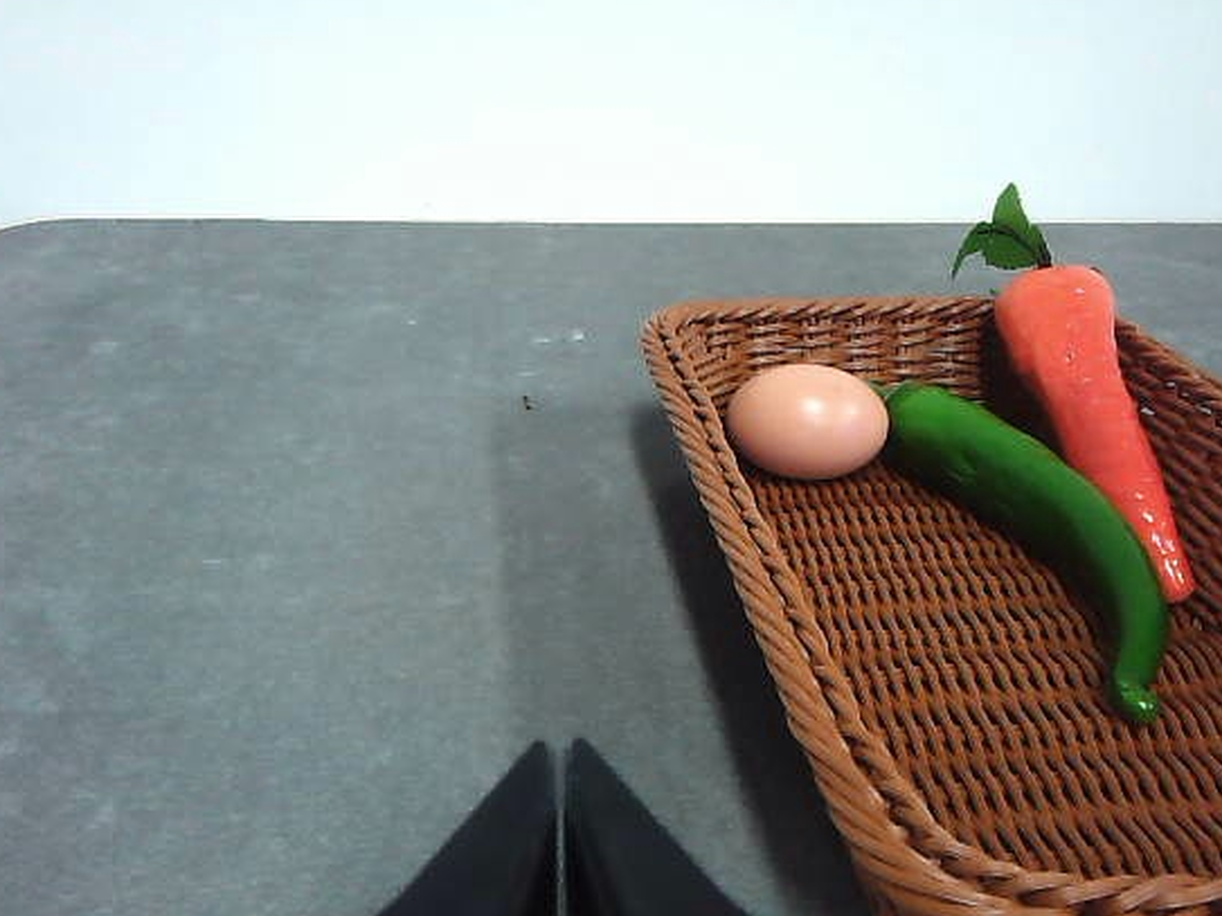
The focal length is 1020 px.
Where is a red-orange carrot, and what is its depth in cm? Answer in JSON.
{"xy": [1088, 408], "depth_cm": 36.6}
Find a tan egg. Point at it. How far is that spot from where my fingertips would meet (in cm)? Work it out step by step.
Where the fingertips would meet: pixel (570, 768), depth: about 12.3 cm
Tan egg: pixel (809, 417), depth: about 37.9 cm
Forward = object depth - fingertip depth = 37.9 - 12.3 = 25.6 cm
Right of the fingertips: about 9.1 cm
Down from the fingertips: about -6.9 cm
Straight-line distance = sqrt(forward^2 + right^2 + down^2) = sqrt(25.6^2 + 9.1^2 + (-6.9)^2) = 28.0 cm
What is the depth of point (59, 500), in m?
0.396
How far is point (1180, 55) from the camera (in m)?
0.690
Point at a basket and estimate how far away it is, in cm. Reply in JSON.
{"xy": [950, 725], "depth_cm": 28.6}
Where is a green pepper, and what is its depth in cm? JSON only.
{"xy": [1040, 512], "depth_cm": 34.7}
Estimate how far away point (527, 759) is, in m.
0.117
